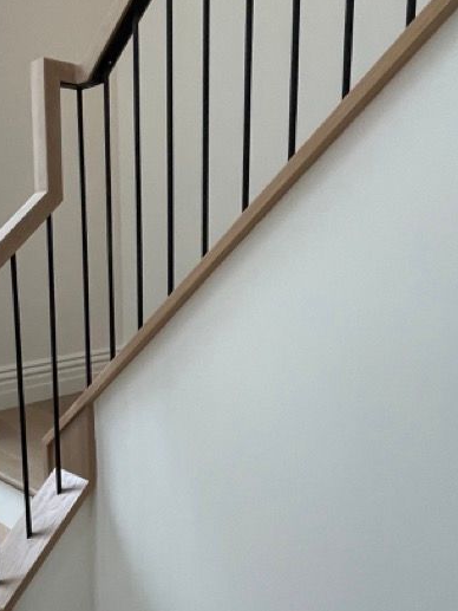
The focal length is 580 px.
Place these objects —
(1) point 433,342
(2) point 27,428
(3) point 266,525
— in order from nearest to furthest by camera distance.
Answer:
(1) point 433,342 → (3) point 266,525 → (2) point 27,428

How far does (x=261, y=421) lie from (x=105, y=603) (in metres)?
0.78

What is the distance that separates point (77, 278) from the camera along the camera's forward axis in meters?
2.55

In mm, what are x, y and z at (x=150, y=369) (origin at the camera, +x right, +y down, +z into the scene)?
(-183, 145, 1257)

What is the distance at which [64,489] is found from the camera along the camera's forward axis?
1.40 metres

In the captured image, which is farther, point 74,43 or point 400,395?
point 74,43

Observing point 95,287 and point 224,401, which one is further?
point 95,287

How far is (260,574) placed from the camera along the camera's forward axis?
113 cm

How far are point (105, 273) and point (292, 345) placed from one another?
1.79 meters

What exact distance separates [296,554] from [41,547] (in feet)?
1.98

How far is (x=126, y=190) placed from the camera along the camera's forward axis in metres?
2.64

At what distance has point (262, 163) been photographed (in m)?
2.18

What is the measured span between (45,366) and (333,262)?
1.80 m

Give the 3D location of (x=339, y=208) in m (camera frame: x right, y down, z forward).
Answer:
(0.16, -0.15, 0.97)

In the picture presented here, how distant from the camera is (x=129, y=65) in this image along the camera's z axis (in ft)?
8.25

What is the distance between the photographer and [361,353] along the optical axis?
3.16ft

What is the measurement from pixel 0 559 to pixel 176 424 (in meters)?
0.57

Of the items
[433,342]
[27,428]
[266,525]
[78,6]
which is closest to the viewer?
[433,342]

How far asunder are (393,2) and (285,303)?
1245mm

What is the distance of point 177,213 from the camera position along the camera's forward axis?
7.80 ft

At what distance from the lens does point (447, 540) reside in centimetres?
92

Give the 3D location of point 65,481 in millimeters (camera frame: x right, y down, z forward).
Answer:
(-429, 457, 1420)

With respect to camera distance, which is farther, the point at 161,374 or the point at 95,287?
the point at 95,287
